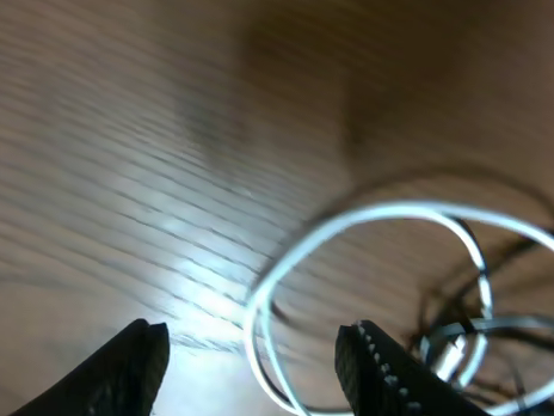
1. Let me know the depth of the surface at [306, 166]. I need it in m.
0.136
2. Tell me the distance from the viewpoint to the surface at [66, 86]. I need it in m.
0.123
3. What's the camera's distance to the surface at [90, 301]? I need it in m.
0.151
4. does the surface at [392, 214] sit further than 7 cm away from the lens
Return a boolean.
True
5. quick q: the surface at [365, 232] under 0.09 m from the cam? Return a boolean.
False
